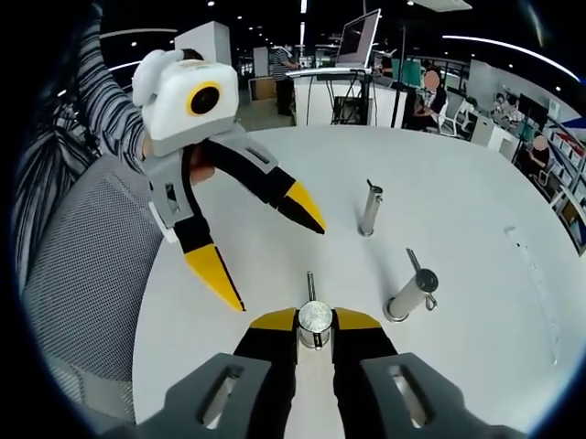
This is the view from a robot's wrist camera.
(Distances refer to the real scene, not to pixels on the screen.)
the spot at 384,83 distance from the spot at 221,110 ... 2611 mm
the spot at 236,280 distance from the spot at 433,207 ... 288 mm
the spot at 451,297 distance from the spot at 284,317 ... 181 mm
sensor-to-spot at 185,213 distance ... 109 mm
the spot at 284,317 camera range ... 97 mm
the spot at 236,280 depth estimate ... 183 mm
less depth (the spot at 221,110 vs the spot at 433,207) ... the spot at 221,110
